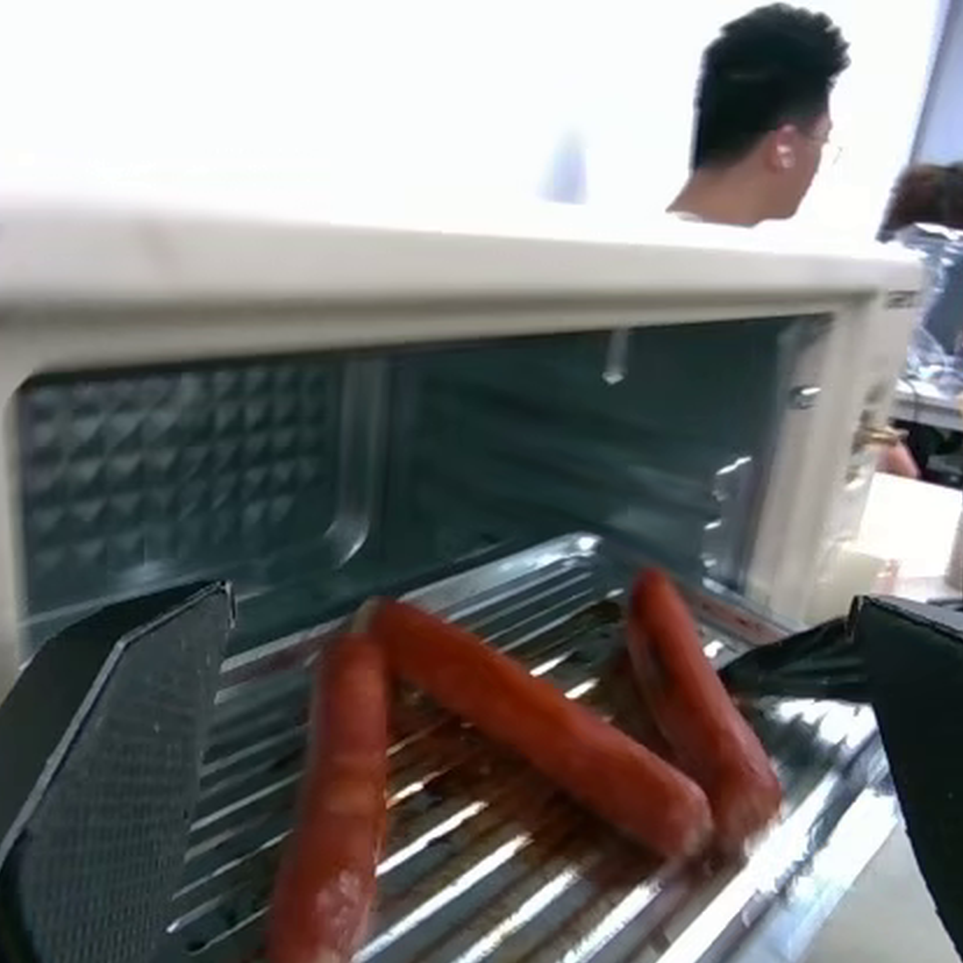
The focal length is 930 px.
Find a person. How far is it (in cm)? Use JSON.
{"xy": [771, 105], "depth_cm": 114.3}
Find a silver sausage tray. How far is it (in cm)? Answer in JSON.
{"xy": [501, 929], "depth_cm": 18.6}
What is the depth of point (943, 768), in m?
0.083
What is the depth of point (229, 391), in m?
0.349
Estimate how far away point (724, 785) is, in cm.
22.4
